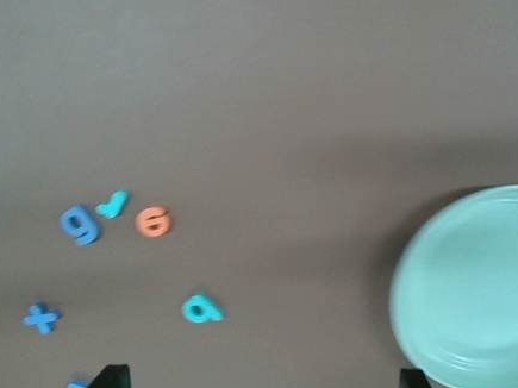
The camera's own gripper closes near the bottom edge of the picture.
distance from camera to the blue plate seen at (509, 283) (cm) ... 41
the blue plate left-right offset from the gripper axis (cm; count right as positive) ... 20
